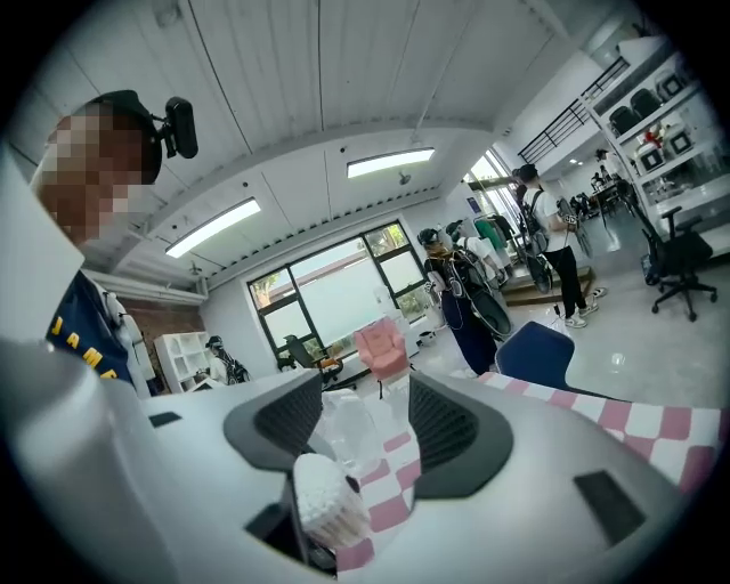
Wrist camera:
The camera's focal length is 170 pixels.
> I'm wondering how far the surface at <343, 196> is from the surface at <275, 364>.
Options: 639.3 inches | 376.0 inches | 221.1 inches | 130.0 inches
130.0 inches
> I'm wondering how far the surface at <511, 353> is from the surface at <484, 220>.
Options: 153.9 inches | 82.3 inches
153.9 inches
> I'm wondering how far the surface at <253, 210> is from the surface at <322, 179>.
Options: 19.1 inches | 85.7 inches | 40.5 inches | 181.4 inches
40.5 inches
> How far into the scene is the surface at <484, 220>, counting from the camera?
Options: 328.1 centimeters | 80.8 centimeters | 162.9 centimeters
328.1 centimeters
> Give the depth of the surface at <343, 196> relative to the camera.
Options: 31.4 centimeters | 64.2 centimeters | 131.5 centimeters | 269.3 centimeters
269.3 centimeters
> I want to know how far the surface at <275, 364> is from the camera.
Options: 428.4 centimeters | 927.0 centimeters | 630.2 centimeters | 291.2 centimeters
291.2 centimeters
